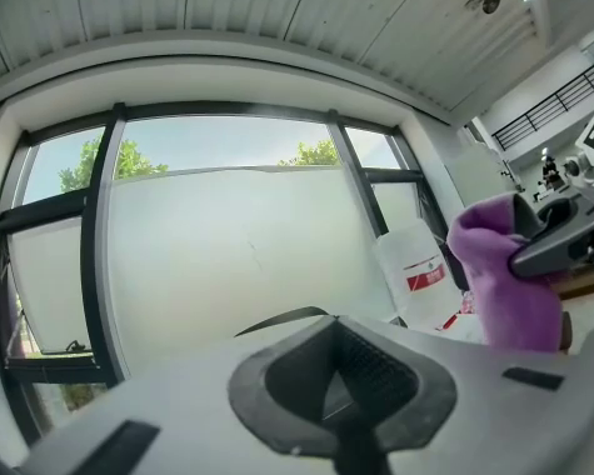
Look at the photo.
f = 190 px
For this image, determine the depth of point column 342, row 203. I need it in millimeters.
1318 mm
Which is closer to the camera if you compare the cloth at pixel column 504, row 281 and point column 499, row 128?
the cloth at pixel column 504, row 281
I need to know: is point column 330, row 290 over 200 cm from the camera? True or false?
false
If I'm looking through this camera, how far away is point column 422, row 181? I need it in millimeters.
1644 mm
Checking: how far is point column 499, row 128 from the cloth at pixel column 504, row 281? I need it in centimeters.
818.9 cm
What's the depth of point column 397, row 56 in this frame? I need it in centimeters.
117.0 cm
